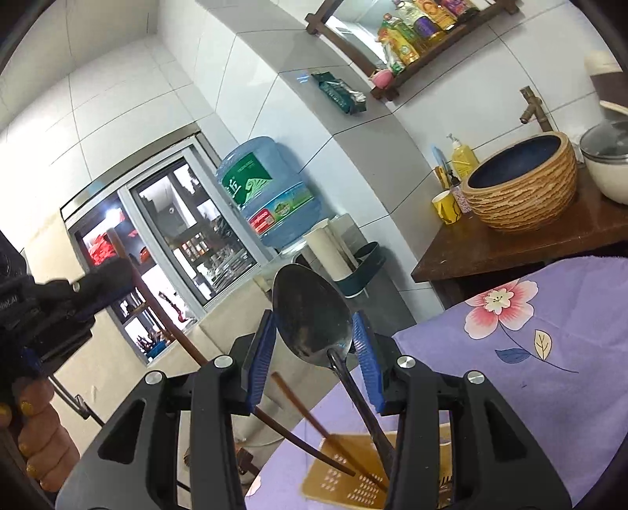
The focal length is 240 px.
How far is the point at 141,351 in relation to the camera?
0.765 metres

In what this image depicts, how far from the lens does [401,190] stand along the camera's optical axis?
766 mm

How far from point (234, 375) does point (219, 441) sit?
3.0 cm

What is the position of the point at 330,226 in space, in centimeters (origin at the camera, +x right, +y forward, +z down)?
(4.7, 67.3, -7.5)

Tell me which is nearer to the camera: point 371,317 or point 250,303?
point 371,317

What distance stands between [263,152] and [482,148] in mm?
801

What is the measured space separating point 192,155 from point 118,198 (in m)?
0.408

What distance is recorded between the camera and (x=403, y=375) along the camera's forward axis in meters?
0.068

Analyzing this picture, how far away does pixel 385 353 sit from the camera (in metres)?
0.082

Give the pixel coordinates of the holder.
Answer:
(338,479)

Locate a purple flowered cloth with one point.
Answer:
[550,353]

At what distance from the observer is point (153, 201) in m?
0.912

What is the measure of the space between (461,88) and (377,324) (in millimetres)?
923

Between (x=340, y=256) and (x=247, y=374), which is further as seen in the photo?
(x=340, y=256)

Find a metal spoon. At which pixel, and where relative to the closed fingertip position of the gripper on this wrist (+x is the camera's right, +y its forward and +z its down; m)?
(310, 314), offset (-0.003, -0.008, -0.005)

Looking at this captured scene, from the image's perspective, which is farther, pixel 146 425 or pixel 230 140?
pixel 230 140

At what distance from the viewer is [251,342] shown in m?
0.090

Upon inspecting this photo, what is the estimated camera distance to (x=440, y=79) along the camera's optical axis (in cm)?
61.8

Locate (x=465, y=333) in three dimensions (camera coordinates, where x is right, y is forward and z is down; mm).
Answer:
(261, 340, 138)

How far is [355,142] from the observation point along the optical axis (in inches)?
28.03
